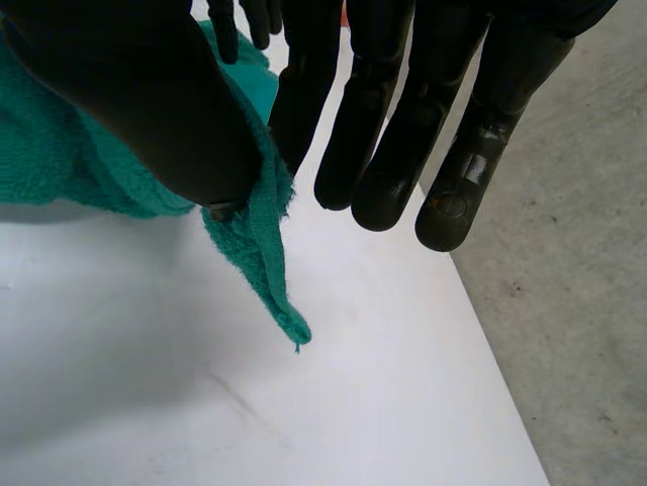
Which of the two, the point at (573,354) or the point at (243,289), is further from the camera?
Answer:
My answer is the point at (573,354).
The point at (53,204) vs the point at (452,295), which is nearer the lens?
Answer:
The point at (53,204) is nearer the lens.
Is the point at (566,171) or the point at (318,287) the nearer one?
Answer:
The point at (318,287) is nearer the lens.
